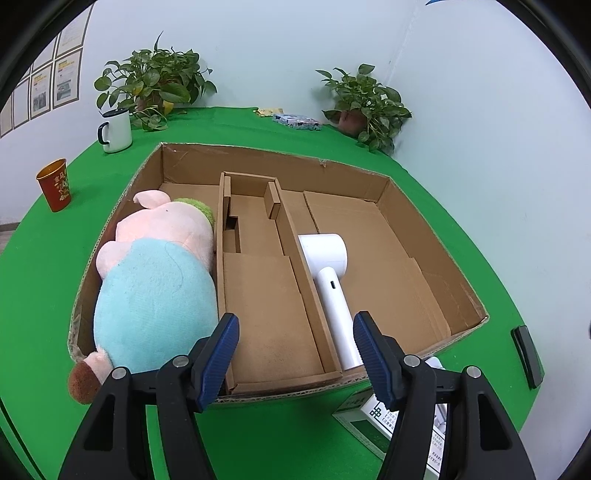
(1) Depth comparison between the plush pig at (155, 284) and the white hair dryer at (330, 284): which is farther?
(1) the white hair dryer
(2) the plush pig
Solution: 1
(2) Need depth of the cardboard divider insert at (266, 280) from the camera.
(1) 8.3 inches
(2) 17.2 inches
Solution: 1
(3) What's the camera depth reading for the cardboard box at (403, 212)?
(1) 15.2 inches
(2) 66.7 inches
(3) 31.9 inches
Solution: 1
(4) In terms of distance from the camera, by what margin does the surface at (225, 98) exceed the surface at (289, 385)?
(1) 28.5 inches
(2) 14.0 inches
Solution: 1
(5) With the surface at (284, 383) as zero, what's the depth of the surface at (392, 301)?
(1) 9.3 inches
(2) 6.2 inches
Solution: 2
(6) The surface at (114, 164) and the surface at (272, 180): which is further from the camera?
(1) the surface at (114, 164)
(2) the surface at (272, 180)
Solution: 1
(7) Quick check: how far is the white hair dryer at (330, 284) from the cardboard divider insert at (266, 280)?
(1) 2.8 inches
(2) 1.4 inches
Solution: 1
